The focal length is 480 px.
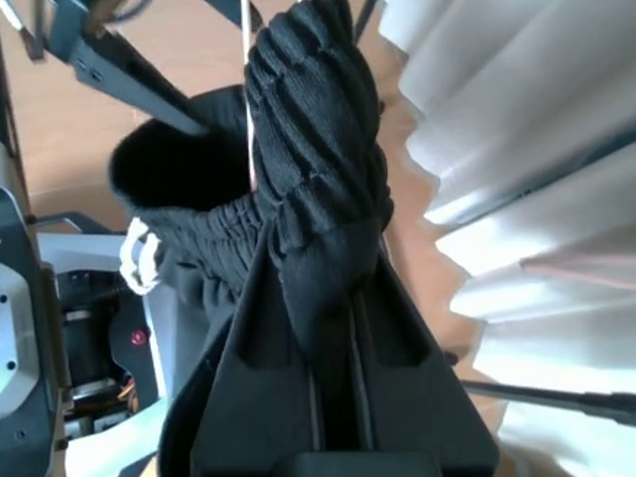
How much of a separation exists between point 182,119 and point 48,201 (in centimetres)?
105.3

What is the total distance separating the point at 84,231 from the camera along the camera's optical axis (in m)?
0.951

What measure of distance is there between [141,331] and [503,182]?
793 millimetres

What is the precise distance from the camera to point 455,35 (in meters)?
1.080

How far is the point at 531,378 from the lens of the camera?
1044mm

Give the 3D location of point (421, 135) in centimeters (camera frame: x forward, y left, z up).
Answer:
(127.1, -27.1, 27.1)

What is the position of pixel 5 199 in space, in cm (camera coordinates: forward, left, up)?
(41.9, 29.4, 3.7)

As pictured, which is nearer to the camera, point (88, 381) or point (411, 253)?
point (88, 381)

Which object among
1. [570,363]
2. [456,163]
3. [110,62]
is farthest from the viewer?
[456,163]

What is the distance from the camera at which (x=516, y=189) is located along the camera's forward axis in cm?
98.0

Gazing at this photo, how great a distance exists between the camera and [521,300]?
1.108 metres

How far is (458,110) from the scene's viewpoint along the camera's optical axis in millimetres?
1111

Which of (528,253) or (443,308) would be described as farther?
(443,308)

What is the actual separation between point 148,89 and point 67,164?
105.5cm

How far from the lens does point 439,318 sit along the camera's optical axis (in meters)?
1.270

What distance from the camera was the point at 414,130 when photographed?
132.3 cm

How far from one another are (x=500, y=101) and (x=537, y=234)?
0.920ft

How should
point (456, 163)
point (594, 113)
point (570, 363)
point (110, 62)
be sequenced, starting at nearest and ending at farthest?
point (110, 62)
point (594, 113)
point (570, 363)
point (456, 163)

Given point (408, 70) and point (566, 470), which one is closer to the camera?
point (566, 470)

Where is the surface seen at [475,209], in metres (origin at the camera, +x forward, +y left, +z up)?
(1.131, -0.364, 0.066)

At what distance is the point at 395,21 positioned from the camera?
1.334 metres

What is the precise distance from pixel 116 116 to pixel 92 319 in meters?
0.562

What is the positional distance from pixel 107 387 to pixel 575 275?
37.22 inches
